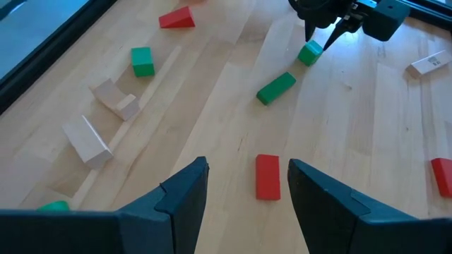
> vertical gripper-frame offset to the green cube at x=142, y=56? No need to be exact.
Target offset 42 mm up.
> Estimate the left/right move needed to align the gripper with the wood block at x=85, y=140. No need to be exact.
I'd say 187 mm to the left.
> Which way should I jog the tool to line it up with the green cube at x=142, y=56, left or right?
Left, as far as I can tell.
> What is the Euclidean distance from the gripper fingertips to the red block at x=267, y=161? No need to be exact.
226 mm in a straight line.
> What direction, left or right, puts the gripper in line with the green block at x=283, y=83?
Looks like right.
> What forward distance along the approach axis separates the fingertips from the green block at x=283, y=83? No need to be exact.
About 305 mm.
